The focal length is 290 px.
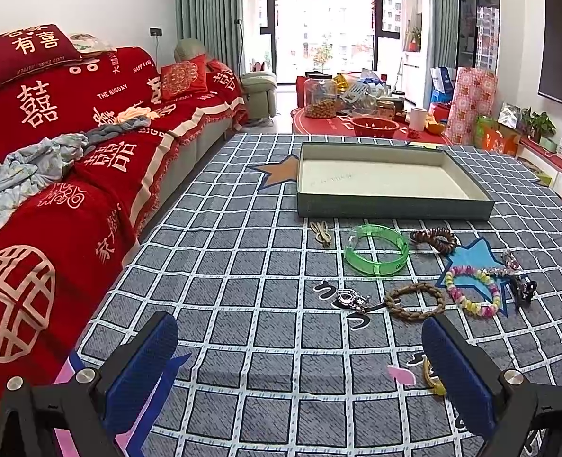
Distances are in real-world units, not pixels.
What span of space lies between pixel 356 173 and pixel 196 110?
1.421m

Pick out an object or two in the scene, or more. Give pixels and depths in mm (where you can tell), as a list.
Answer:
- silver pendant (352, 297): 262 mm
- pastel bead bracelet (473, 295)
- red-covered sofa (86, 194): 769 mm
- green bangle (376, 248)
- brown braided bracelet (414, 301)
- black clip (522, 287): 229 mm

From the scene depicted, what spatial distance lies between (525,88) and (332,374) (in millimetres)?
3111

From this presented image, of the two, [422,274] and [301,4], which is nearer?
[422,274]

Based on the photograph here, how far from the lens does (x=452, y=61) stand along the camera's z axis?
2686 mm

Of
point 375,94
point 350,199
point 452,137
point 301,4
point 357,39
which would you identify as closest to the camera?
point 350,199

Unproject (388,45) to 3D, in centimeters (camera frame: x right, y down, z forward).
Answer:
(174.7, -307.2, 395.0)

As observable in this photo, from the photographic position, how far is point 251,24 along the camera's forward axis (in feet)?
11.123

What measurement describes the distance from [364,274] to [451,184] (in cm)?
30.2

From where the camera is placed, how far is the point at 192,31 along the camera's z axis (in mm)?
2863

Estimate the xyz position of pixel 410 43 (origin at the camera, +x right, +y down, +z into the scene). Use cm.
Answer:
(199.3, -293.9, 361.4)

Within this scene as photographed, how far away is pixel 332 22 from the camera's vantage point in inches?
148.53

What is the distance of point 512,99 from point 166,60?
11.983ft

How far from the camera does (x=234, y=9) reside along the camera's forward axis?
2.709 metres

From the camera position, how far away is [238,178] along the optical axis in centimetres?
49.5

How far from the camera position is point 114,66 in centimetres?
154.2

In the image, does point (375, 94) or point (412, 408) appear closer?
point (412, 408)

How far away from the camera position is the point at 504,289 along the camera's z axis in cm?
25.0
